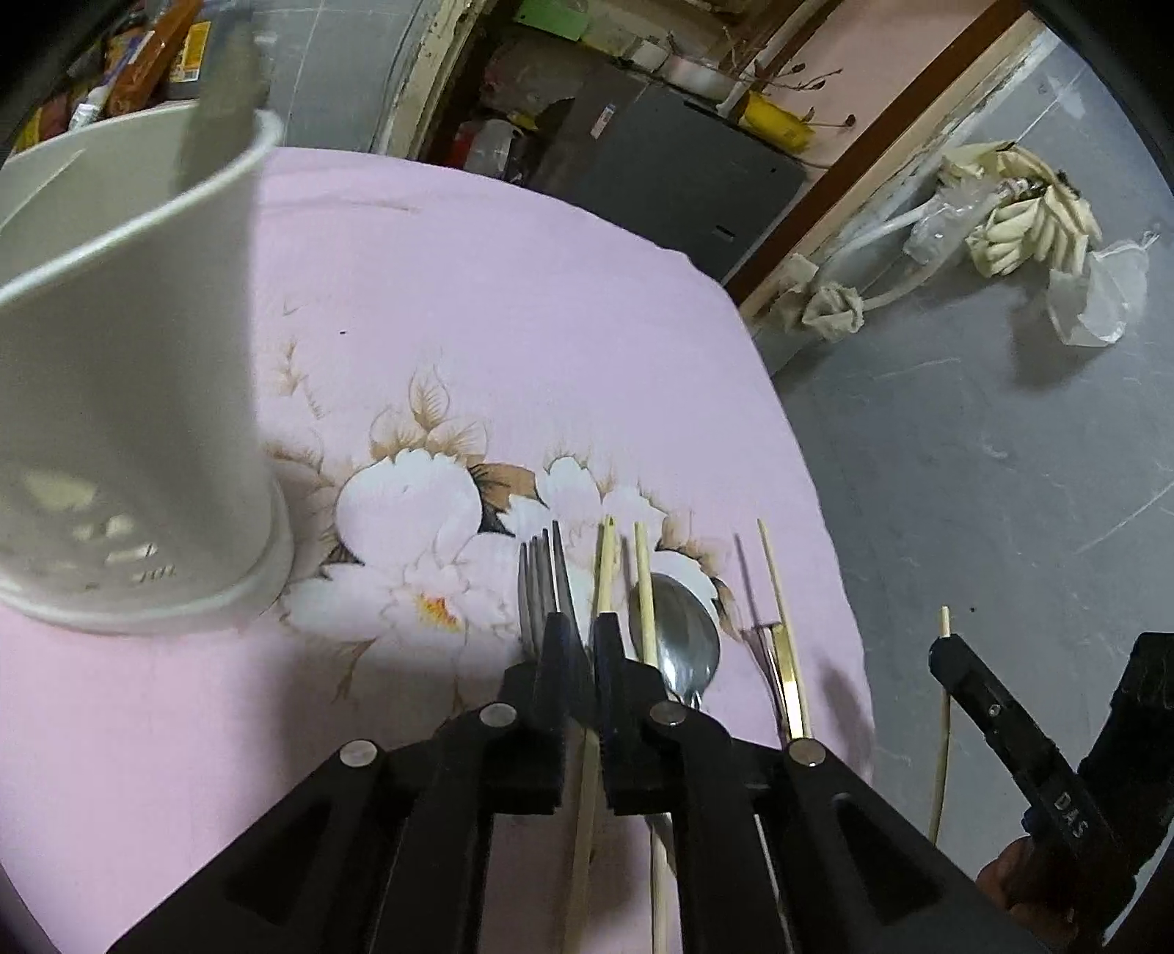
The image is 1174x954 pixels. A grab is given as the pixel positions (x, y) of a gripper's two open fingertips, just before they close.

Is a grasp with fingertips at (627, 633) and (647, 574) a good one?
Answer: No

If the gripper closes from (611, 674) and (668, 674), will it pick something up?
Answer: No

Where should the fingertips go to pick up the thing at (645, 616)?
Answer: [[610, 597], [665, 608]]

